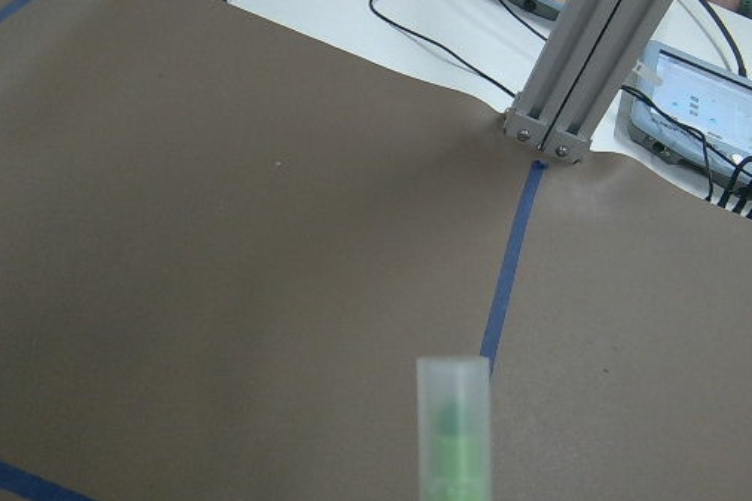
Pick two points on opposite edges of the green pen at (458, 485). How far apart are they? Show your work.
True span ≈ 1.5 cm
Opposite edges: (421, 487), (489, 485)
Span in the image = √((489 − 421)² + (487 − 485)²) = 68 px
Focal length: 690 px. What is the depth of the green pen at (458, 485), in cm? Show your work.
Depth = focal length × true span / span in the image = 690 × 1.5 / 68 = 15.2 cm
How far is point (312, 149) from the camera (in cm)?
48.4
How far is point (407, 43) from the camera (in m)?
0.808
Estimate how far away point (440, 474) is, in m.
0.154
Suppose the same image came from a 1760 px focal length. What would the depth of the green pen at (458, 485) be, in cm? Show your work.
Depth = focal length × true span / span in the image = 1760 × 1.5 / 68 = 38.8 cm
